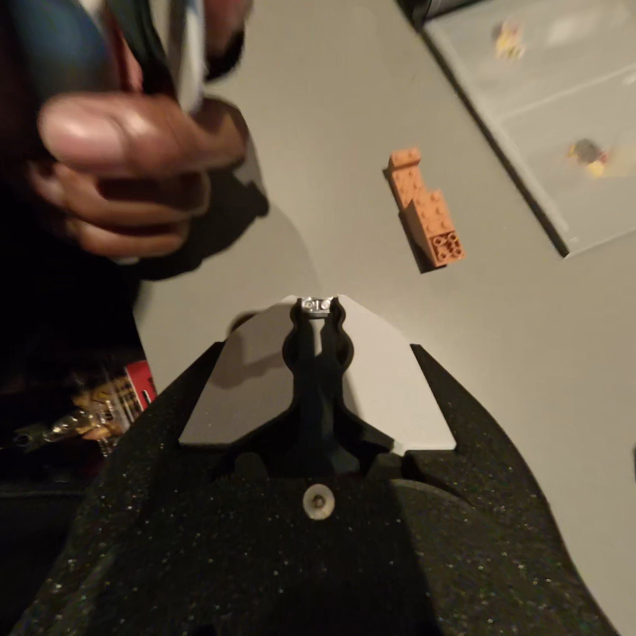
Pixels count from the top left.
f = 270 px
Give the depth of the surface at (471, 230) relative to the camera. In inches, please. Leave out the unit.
6.2
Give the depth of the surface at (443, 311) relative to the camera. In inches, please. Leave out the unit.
5.9
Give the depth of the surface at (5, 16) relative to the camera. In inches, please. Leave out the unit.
3.0
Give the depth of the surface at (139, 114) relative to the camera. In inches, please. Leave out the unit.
3.0
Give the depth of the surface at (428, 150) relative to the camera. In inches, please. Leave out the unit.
6.7
